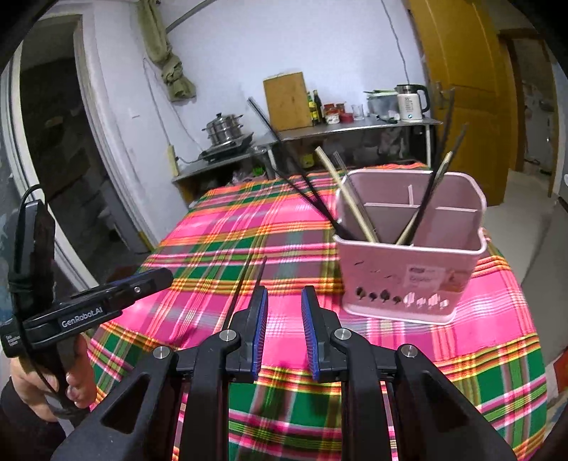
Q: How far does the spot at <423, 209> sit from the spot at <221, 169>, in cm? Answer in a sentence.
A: The actual distance between the spot at <221, 169> and the spot at <423, 209> is close to 153 centimeters.
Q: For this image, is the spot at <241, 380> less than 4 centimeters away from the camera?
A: Nope.
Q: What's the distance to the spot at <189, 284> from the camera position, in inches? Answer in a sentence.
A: In camera coordinates, the spot at <189, 284> has a depth of 14 inches.
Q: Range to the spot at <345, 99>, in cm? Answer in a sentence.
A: The range from the camera to the spot at <345, 99> is 136 centimeters.
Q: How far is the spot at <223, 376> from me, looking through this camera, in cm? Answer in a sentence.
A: The spot at <223, 376> has a depth from the camera of 6 centimeters.
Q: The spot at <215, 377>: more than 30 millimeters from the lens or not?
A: Yep.
